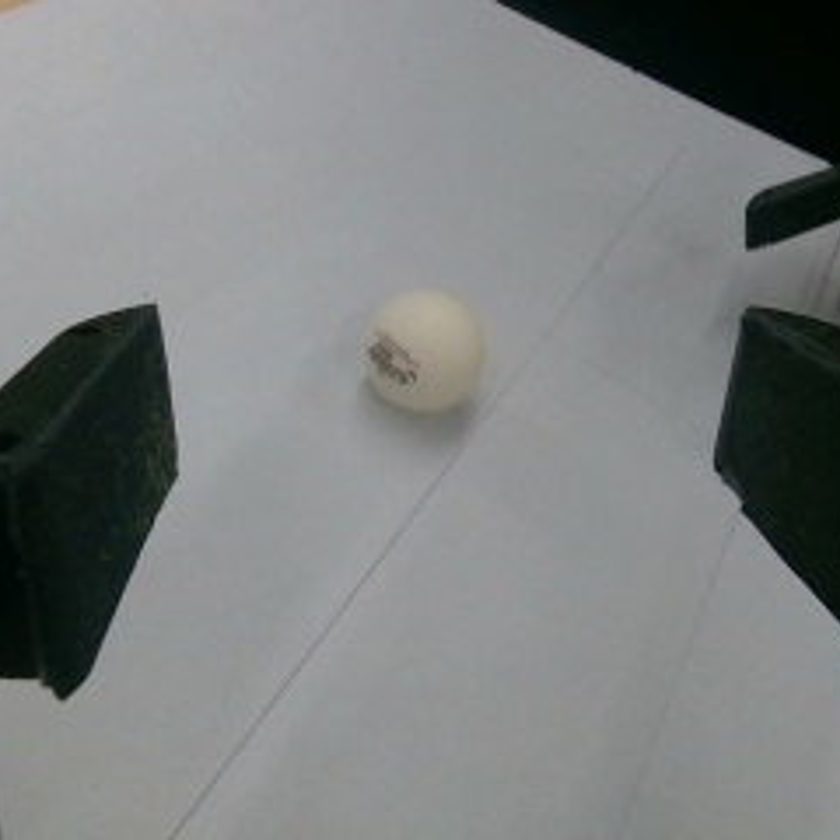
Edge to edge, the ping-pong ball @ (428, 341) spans 3.7 centimeters.
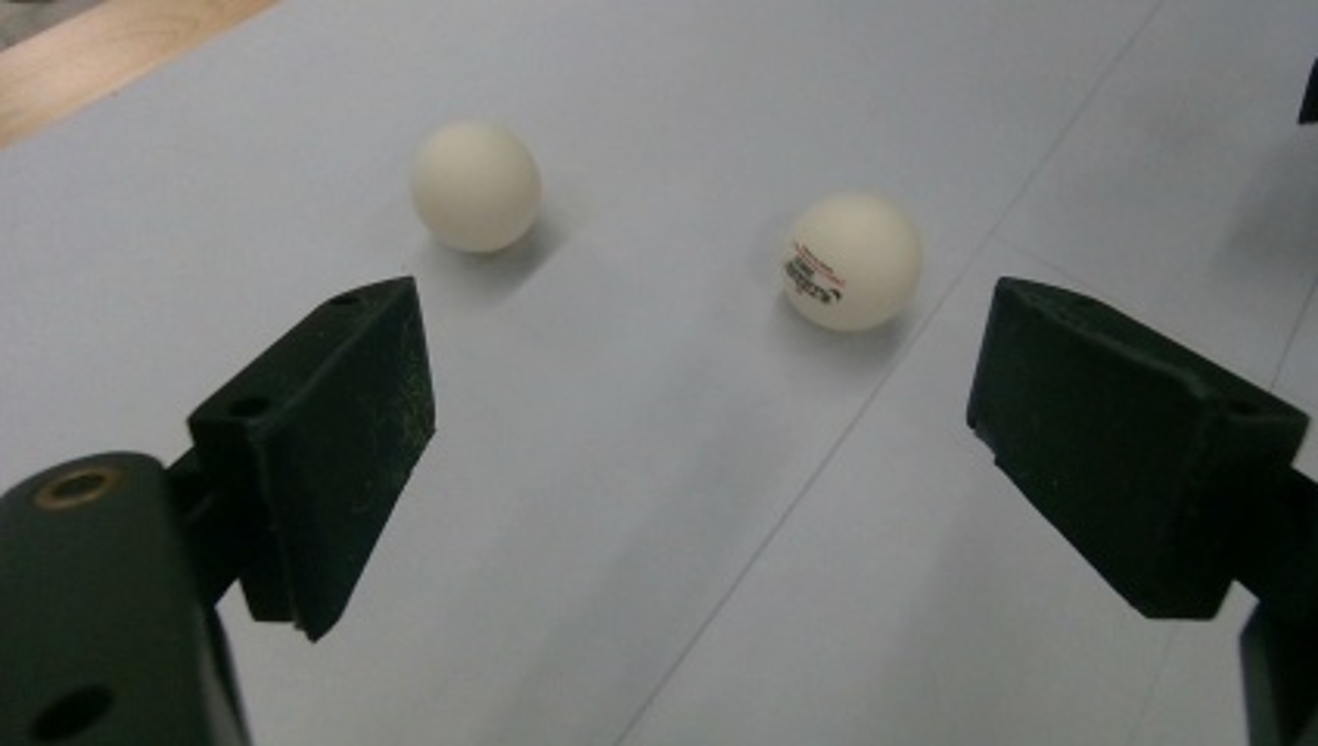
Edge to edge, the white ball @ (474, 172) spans 3.8 centimeters.
